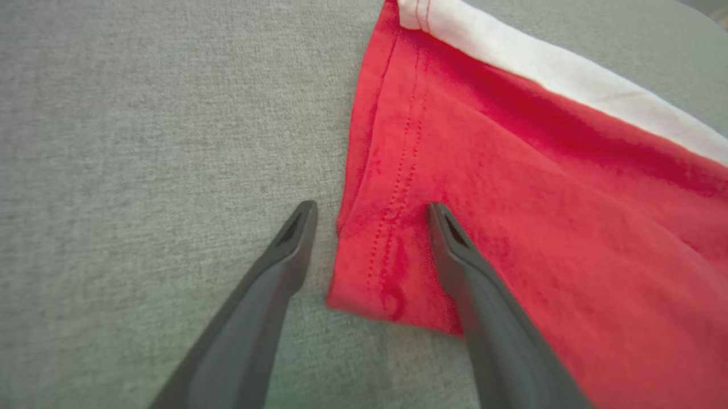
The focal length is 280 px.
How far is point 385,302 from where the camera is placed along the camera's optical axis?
9.1 cm

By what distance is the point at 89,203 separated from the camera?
0.085 metres

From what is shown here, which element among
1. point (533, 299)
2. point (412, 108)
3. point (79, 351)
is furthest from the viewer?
point (412, 108)

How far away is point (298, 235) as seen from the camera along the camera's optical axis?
0.280ft

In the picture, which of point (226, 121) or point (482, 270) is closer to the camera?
point (482, 270)

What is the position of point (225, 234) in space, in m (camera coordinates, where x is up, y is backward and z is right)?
(-0.013, -0.090, -0.045)

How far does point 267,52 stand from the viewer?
0.124m

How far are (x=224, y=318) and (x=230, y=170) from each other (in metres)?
0.055

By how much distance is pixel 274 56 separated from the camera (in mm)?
124

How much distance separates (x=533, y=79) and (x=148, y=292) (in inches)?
6.66

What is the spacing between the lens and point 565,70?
0.422ft

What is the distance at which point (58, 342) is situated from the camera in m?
0.070

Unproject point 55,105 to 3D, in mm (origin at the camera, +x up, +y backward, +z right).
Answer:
(33, -95, -113)

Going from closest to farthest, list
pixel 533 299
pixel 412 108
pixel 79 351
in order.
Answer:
pixel 79 351, pixel 533 299, pixel 412 108

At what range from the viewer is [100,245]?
81 mm

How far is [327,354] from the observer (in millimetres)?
84

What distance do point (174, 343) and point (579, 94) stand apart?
0.614 ft

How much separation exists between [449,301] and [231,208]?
3.19 inches

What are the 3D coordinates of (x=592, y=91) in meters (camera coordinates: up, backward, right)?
(0.050, -0.128, 0.110)

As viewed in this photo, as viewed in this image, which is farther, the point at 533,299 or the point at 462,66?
the point at 462,66

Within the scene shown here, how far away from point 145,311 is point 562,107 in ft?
0.577

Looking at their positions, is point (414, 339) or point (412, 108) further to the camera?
point (412, 108)

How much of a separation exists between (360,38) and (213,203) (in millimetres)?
108
